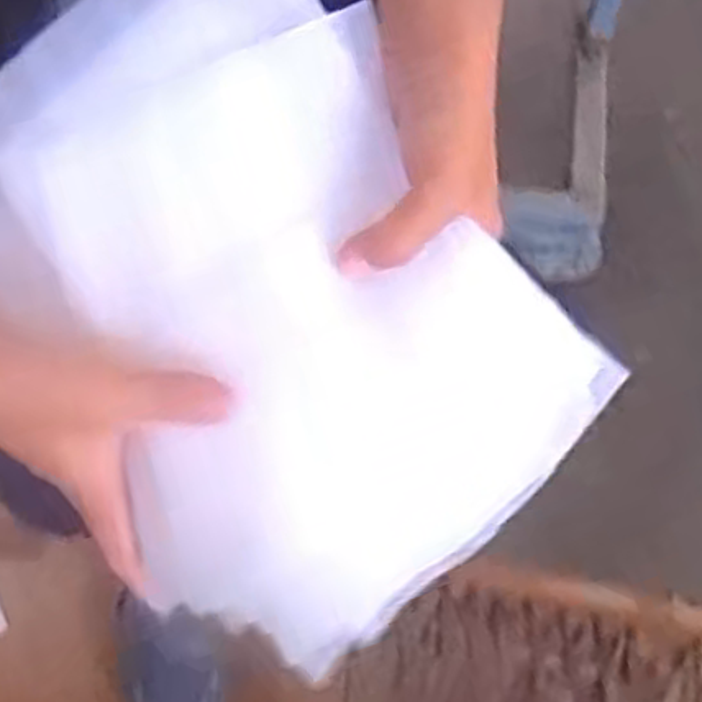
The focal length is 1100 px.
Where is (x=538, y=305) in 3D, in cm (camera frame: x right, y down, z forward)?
(6.9, -1.7, 40.7)

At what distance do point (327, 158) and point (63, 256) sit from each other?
0.360 ft

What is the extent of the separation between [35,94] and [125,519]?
170 millimetres

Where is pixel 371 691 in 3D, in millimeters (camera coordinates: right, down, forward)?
(13, 217, 700)

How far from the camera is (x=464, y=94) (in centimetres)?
40.1

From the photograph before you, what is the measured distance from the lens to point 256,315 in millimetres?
418

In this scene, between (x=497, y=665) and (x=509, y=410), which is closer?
(x=509, y=410)

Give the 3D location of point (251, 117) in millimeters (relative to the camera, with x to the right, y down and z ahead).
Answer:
(-39, -92, 430)

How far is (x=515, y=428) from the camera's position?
1.319ft

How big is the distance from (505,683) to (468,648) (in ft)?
0.103

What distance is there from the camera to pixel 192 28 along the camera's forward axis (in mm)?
432

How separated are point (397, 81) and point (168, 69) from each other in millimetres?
93

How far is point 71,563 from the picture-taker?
95.5 cm

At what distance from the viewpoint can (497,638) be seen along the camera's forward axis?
710 millimetres

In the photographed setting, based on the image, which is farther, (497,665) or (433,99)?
(497,665)

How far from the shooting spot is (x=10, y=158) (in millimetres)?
426

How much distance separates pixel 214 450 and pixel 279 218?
9.3 centimetres

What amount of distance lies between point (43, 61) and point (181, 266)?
0.098m

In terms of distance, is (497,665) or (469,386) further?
(497,665)

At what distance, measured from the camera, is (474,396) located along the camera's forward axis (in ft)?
1.329

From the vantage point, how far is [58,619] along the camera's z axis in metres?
0.945
